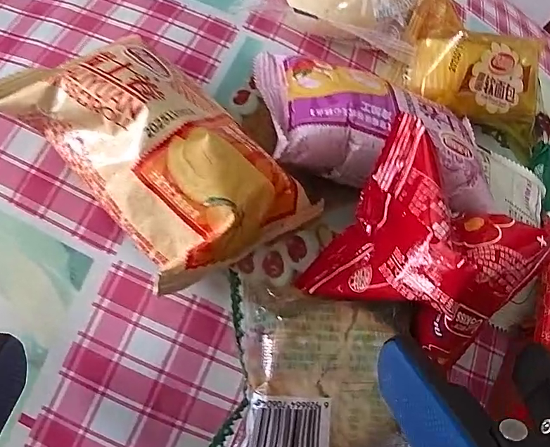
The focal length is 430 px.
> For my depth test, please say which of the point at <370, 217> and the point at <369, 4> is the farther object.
the point at <369, 4>
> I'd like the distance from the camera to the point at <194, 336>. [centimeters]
13.6 cm
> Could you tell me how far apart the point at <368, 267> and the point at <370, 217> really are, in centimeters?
1.7 cm
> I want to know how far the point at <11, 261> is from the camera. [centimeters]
12.3 cm
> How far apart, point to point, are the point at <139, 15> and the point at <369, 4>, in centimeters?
10.4 cm
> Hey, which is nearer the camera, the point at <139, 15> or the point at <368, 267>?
the point at <368, 267>
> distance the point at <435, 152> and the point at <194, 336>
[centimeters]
9.7 cm
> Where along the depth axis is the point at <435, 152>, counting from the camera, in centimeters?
12.9 cm
